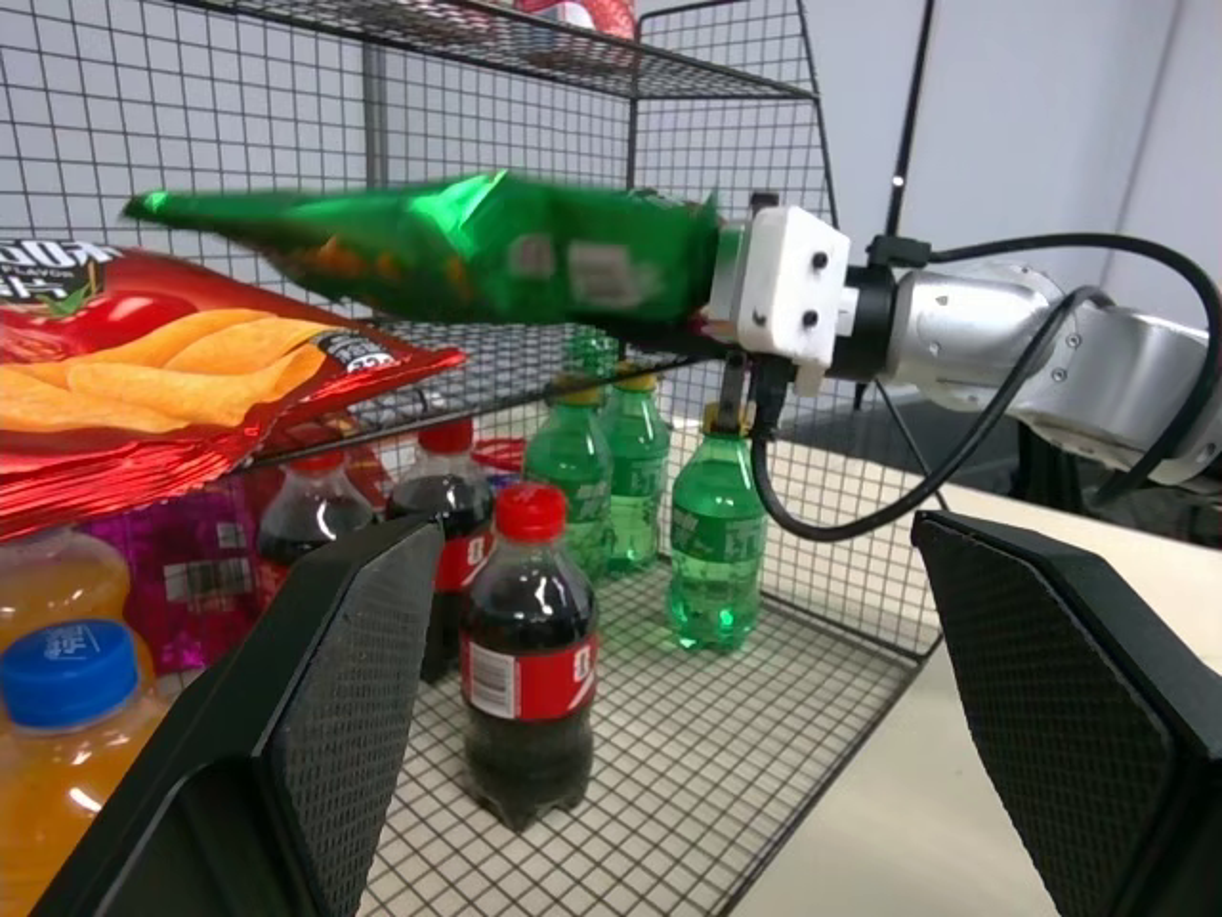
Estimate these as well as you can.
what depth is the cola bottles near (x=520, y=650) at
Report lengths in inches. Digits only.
11.9
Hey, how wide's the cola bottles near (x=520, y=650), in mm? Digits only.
57
